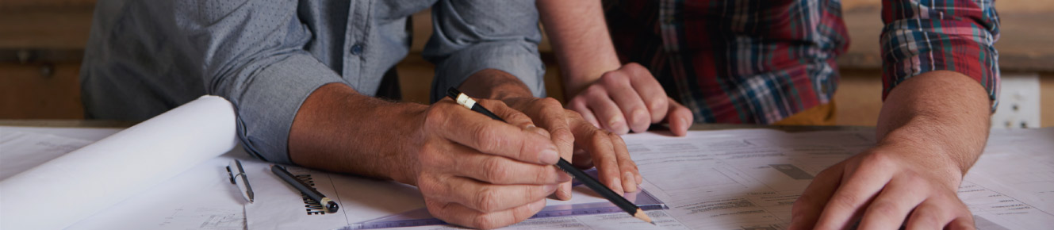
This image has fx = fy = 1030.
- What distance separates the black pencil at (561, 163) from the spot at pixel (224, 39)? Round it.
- 36 centimeters
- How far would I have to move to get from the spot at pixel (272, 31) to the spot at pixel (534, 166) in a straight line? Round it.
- 33 centimeters
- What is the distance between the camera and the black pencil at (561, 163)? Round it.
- 70 centimeters
